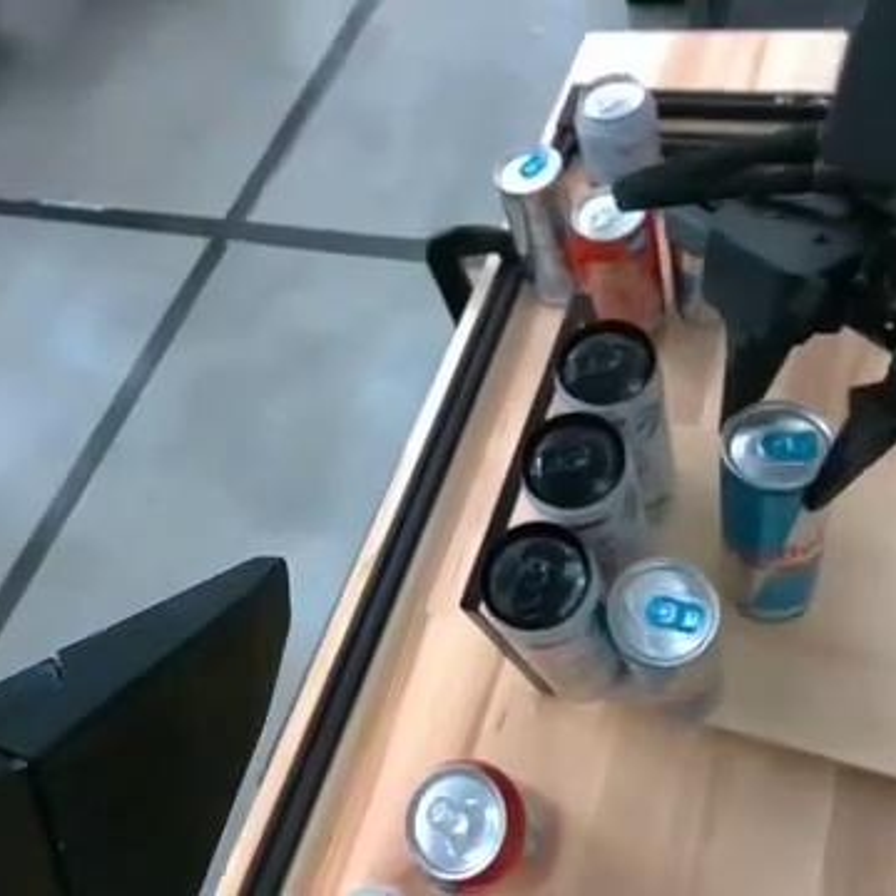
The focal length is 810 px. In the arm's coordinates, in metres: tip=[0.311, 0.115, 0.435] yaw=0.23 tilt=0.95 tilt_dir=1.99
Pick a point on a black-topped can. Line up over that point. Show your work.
Black-topped can: at (581, 484)
Going straight down, the gripper lands at: (726, 884)
Offset right in the picture ≈ -0.039 m
Offset up in the picture ≈ 0.161 m
Picture right, in the arm's axes = (cos(yaw), sin(yaw)) = (cos(0.23), sin(0.23)) = (0.974, 0.228)
Picture up, in the arm's axes = (-sin(yaw), cos(yaw)) = (-0.228, 0.974)
Move = offset right × picture right + offset up × picture up = -0.039 × (0.974, 0.228) + 0.161 × (-0.228, 0.974) = (-0.075, 0.148) m
Goal = tip + move = (0.311, 0.115) + (-0.075, 0.148) = (0.236, 0.263) m
Length of the move = √((-0.075)² + 0.148²) = 0.166 m
Lined up already (within 0.02 m)? 0.166 ≥ 0.02, so no
